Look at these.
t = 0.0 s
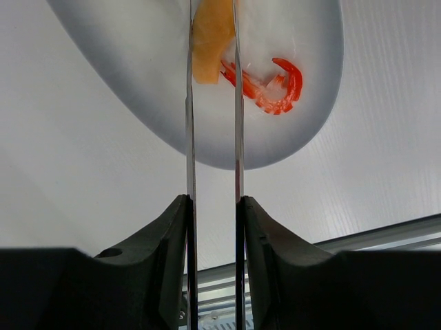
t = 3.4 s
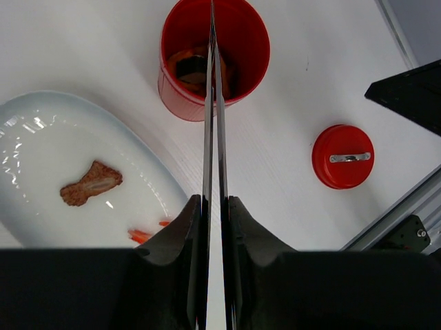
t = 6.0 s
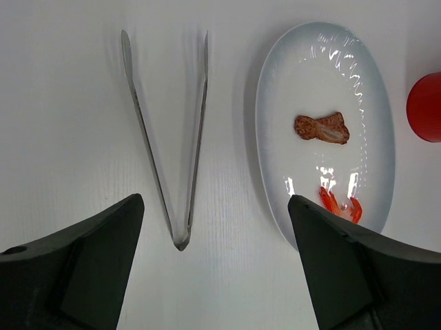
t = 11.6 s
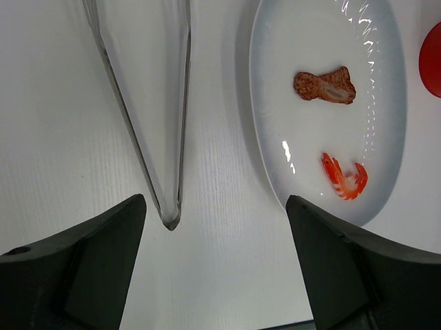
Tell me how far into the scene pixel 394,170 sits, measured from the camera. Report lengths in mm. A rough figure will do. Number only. 340
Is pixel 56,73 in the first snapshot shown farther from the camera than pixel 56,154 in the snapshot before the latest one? no
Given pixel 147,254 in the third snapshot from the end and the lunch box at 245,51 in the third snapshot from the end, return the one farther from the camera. lunch box at 245,51 in the third snapshot from the end
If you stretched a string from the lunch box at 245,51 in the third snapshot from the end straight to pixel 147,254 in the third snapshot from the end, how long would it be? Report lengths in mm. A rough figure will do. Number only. 280
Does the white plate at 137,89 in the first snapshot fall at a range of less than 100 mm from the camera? no
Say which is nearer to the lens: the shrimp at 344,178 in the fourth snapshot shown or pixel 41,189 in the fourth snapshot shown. pixel 41,189 in the fourth snapshot shown
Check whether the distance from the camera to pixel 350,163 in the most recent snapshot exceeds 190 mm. yes
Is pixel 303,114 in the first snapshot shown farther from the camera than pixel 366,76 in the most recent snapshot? no
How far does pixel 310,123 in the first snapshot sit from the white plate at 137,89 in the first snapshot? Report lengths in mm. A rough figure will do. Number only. 158
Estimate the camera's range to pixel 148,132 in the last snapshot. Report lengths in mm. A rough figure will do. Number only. 301
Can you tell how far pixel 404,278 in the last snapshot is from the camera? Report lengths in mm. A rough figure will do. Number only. 58
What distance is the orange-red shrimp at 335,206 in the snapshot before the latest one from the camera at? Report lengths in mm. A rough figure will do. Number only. 373
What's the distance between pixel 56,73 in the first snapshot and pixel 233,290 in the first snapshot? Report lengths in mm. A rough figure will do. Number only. 358
